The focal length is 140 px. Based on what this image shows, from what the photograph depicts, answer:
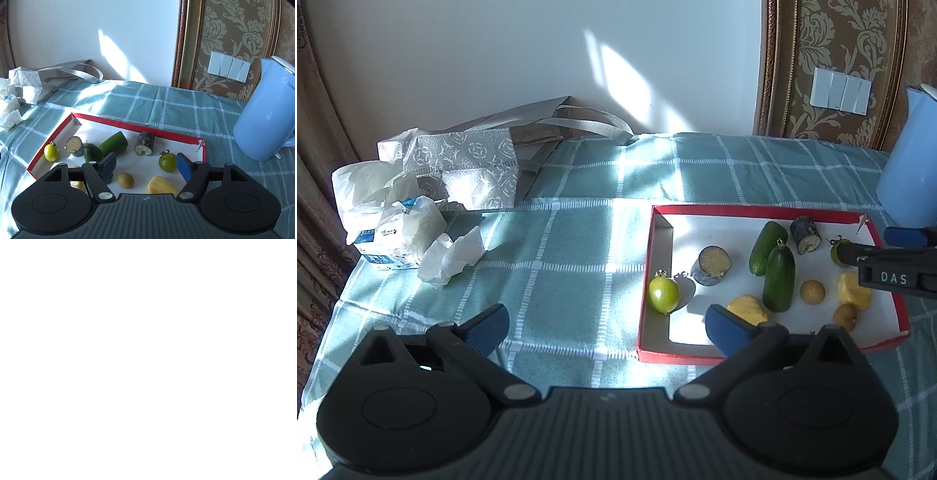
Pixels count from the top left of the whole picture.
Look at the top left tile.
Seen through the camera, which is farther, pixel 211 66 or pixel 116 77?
pixel 116 77

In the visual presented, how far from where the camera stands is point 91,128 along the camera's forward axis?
312 mm

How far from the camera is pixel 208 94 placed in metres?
0.44

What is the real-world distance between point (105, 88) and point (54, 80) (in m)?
0.29

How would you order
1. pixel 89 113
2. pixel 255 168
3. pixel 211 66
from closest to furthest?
pixel 255 168 → pixel 89 113 → pixel 211 66

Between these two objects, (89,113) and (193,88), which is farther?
(193,88)

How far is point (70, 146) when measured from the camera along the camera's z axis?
23.5 cm

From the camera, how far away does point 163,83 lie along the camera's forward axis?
0.63 metres

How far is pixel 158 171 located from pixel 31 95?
504 millimetres

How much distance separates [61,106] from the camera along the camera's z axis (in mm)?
369

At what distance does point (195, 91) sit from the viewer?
18.22 inches

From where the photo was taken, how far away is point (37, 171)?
208mm

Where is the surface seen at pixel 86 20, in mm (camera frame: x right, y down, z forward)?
(-280, -479, 469)

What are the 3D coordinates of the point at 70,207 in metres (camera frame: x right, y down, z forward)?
(-0.032, 0.036, 0.043)

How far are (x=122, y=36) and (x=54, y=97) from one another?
38.0 centimetres

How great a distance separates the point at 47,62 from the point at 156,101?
2.585 feet

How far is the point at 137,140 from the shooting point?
263 millimetres
